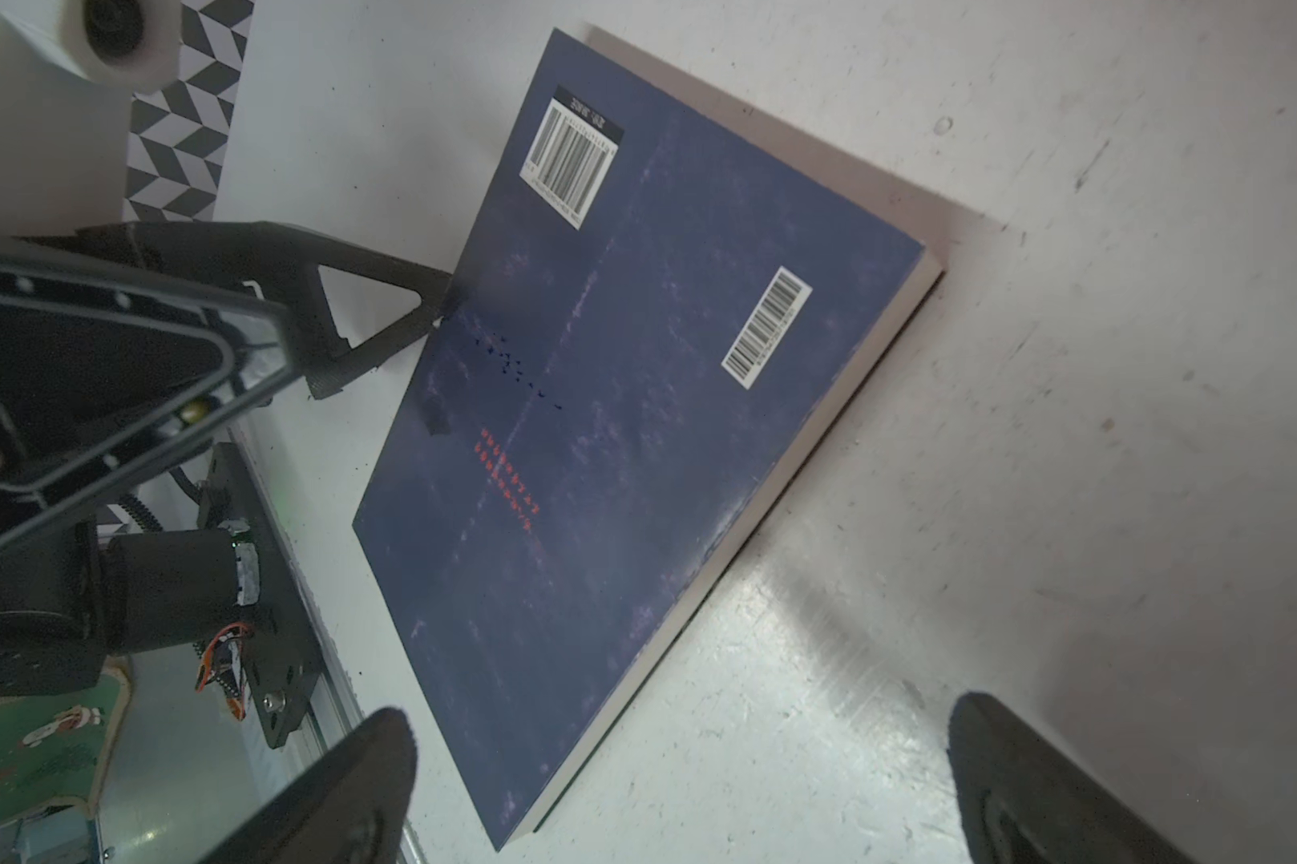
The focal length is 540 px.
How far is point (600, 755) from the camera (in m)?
0.17
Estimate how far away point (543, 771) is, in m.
0.17
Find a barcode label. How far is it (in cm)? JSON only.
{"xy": [785, 292], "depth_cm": 12.6}
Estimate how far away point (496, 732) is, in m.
0.18
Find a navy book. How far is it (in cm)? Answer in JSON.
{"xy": [679, 302], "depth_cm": 14.3}
